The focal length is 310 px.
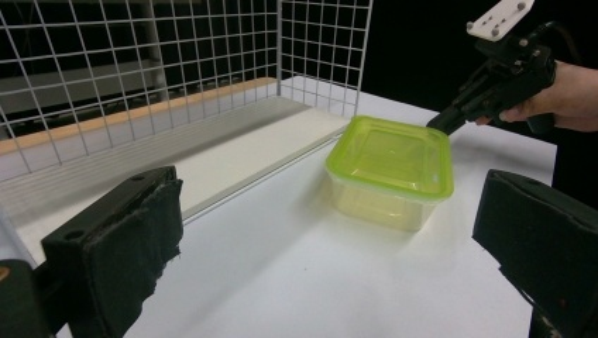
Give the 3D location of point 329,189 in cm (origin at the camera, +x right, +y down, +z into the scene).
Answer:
(3.2, 2.2, 33.0)

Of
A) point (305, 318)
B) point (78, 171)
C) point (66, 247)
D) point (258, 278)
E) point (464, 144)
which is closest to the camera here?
point (66, 247)

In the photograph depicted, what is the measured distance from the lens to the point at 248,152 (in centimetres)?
36.0

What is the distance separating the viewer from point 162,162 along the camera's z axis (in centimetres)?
33.1

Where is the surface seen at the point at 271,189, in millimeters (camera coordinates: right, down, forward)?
(-29, 21, 325)

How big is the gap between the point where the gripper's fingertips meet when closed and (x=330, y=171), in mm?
166

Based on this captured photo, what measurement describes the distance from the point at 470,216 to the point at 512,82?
5.79 inches

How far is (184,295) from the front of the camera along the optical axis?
211mm

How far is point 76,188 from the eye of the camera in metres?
0.284

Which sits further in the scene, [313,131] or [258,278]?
[313,131]

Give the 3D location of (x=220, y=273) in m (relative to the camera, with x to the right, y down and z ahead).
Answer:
(-0.059, 0.078, 0.228)

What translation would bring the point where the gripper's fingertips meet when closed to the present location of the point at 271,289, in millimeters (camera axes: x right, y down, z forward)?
(-29, 79, 105)

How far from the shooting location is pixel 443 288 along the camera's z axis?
0.746 feet

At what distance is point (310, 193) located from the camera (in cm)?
32.2

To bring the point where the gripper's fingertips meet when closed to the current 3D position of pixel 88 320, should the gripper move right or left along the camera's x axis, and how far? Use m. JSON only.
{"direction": "left", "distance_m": 0.049}

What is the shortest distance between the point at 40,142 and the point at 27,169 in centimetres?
6.2

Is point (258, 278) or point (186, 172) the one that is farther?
point (186, 172)

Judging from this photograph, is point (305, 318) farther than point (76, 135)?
No

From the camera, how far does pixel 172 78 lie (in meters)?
0.483

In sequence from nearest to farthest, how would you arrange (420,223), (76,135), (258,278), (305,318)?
1. (305,318)
2. (258,278)
3. (420,223)
4. (76,135)

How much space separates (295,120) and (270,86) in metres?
0.198

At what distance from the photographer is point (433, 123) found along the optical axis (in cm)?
36.8

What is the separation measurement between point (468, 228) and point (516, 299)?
7.6 cm

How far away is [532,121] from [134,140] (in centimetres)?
48.0

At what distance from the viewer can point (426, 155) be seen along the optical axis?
1.094 ft

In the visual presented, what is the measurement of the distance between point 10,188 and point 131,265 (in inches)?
12.23

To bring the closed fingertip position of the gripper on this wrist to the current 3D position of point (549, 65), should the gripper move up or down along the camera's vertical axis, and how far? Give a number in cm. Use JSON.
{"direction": "up", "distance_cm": 11.2}
